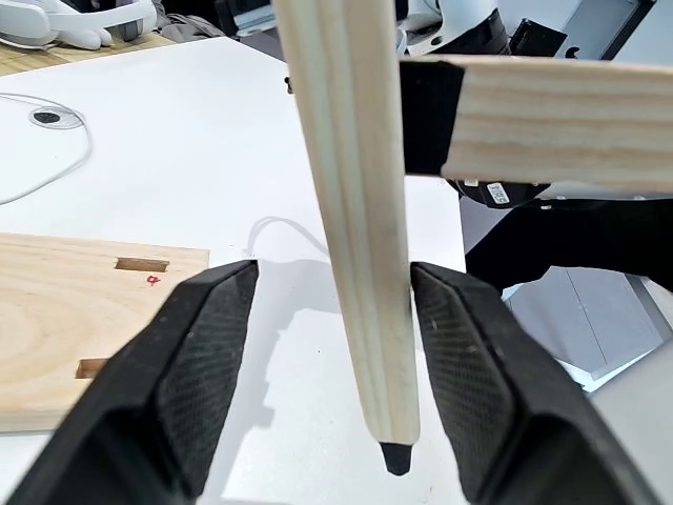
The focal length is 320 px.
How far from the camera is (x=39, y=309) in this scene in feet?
0.703

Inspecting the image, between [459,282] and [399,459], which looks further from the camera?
[399,459]

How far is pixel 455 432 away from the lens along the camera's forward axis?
7.1cm

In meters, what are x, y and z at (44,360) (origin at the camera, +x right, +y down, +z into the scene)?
(-0.178, 0.061, 0.195)

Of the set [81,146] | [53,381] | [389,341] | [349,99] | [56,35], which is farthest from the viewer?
[56,35]

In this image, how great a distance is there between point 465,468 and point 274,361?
0.223 m

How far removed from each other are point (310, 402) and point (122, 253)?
0.199m

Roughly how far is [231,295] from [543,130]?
92 millimetres

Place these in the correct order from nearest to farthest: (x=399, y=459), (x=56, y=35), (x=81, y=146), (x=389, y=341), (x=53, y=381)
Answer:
(x=389, y=341) → (x=399, y=459) → (x=53, y=381) → (x=81, y=146) → (x=56, y=35)

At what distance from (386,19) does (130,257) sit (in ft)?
0.899

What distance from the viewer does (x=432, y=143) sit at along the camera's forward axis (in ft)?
0.311

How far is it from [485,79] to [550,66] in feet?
0.047

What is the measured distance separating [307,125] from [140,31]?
2.749 ft

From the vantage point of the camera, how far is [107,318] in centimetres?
22.6

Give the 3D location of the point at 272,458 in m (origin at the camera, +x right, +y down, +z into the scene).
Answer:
(-0.042, 0.137, 0.222)

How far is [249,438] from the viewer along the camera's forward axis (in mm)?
226

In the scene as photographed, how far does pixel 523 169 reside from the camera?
92mm

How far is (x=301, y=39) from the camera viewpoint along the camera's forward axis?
6.9 cm

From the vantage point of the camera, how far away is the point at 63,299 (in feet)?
0.737

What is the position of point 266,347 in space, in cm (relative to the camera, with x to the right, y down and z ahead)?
(-5.9, 7.6, 27.8)

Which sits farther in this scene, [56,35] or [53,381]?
[56,35]

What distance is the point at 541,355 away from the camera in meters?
0.057
